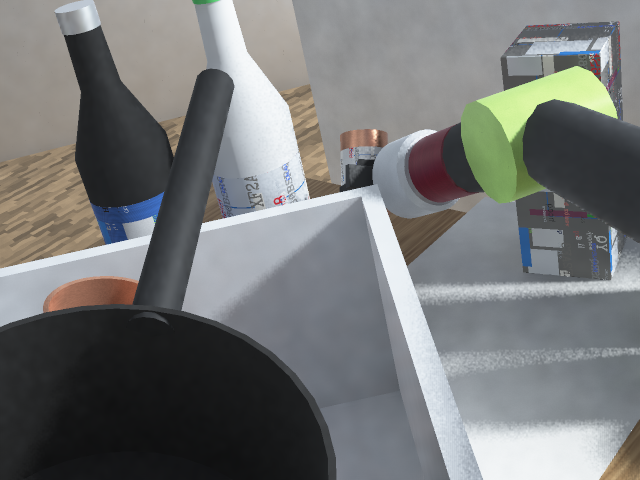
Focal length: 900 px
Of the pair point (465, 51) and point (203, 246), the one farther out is point (465, 51).
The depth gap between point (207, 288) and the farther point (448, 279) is 7.1 inches.
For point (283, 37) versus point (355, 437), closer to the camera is point (355, 437).
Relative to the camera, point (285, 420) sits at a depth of 14.9 inches.
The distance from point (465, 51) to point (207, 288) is 20.9 inches.
